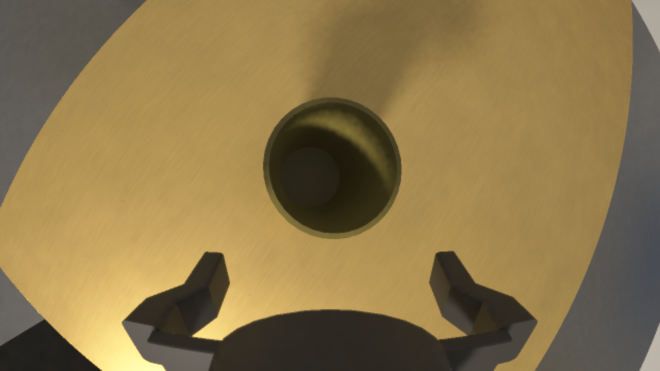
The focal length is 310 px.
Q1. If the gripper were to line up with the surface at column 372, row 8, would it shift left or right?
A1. Right.

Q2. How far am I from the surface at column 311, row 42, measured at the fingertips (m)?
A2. About 0.198 m.

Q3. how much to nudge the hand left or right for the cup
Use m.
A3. 0.003 m to the right.

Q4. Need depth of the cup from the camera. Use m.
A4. About 0.245 m.

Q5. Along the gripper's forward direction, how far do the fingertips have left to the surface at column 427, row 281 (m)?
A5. About 0.097 m.

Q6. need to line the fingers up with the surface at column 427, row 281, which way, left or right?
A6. Right.

